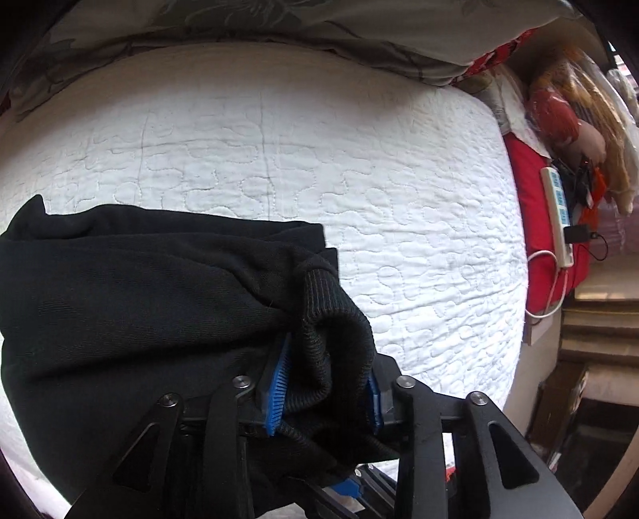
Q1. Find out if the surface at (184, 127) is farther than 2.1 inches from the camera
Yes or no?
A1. Yes.

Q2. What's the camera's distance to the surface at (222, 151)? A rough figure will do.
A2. Around 14 centimetres.

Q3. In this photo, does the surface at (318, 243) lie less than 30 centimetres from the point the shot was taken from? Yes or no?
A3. Yes.

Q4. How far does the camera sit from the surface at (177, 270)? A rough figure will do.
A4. Around 11 centimetres.

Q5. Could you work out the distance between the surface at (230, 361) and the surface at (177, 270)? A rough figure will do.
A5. Around 6 centimetres.

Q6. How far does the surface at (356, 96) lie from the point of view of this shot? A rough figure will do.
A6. Around 17 centimetres.

